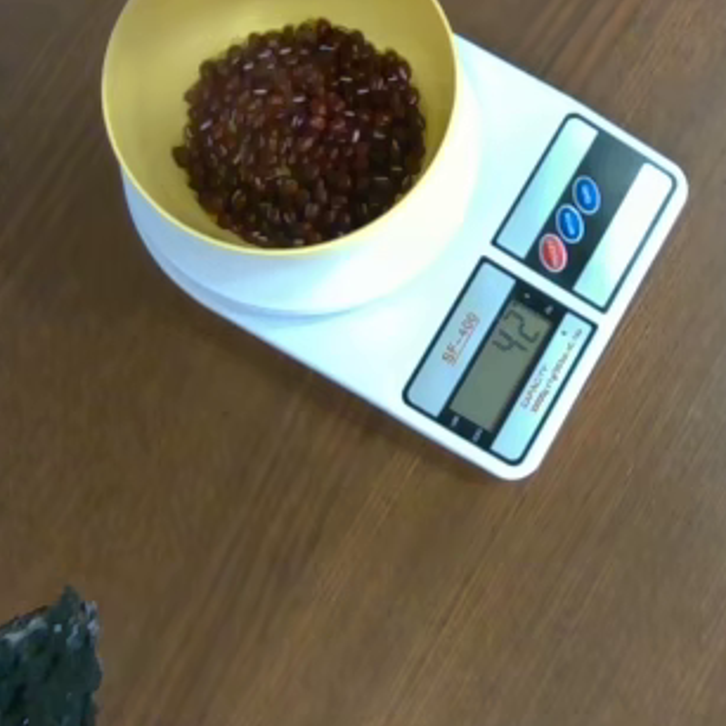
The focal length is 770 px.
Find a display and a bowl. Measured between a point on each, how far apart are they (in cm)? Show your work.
Display: at (481, 398), depth: about 31.0 cm
Bowl: at (192, 15), depth: about 28.0 cm
Difference across the image: about 17.7 cm
Depth difference = 31.0 - 28.0 = 3.0 cm
Distance = sqrt(difference across the image^2 + depth difference^2) = sqrt(17.7^2 + 3.0^2) = 18.0 cm
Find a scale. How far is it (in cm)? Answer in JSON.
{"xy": [471, 348], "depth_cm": 31.1}
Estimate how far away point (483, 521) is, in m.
0.322
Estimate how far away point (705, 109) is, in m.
0.349
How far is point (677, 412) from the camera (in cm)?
33.0
